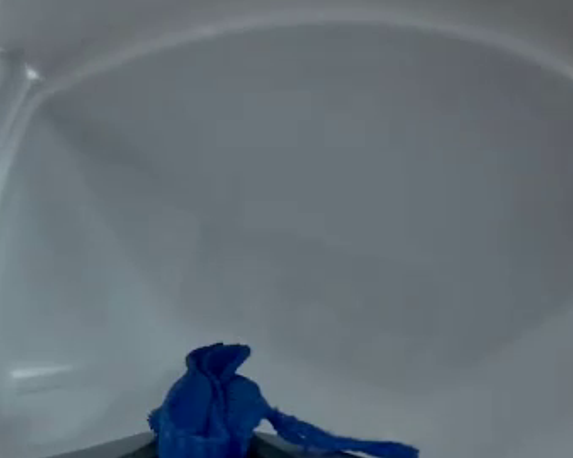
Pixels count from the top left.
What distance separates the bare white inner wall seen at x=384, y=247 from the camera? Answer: 19.7 cm
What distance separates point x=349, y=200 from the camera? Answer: 20.6 cm
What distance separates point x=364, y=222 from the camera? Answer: 20.2 cm
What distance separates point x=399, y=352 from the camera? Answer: 18.1 cm
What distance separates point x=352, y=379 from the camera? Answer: 18.2 cm
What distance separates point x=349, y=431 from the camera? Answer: 16.9 cm
